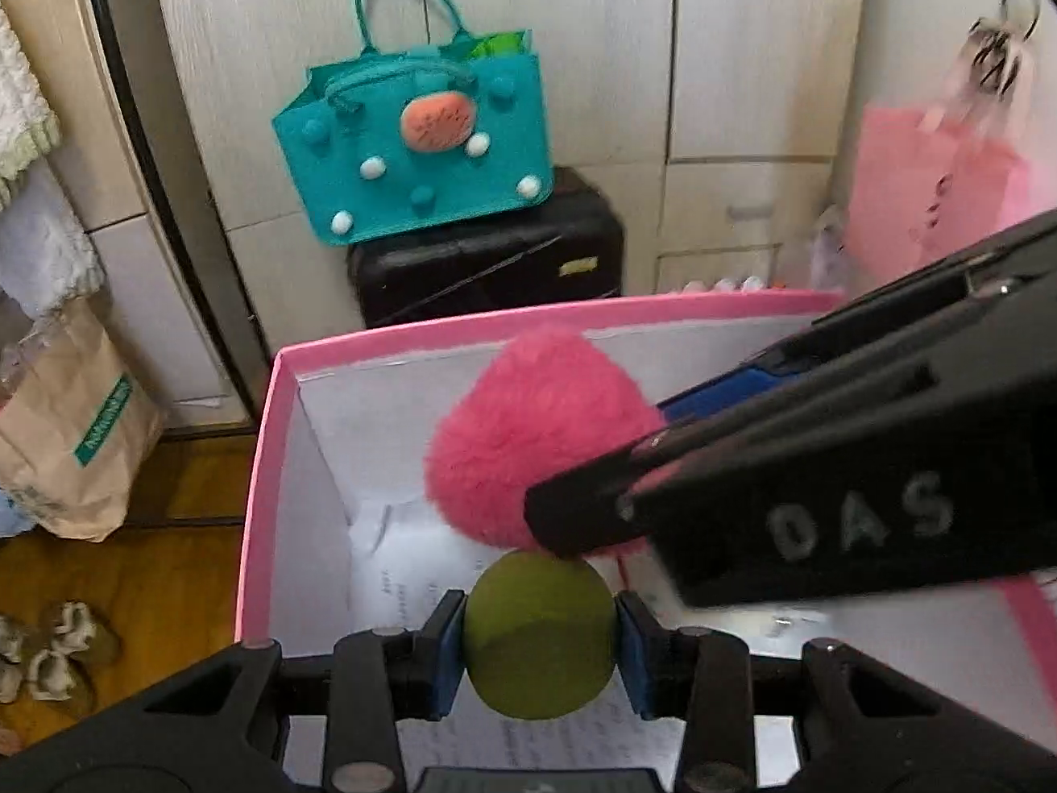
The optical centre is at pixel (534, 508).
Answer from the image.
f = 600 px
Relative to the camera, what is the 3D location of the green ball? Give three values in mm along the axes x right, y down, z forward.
(1, 41, 127)
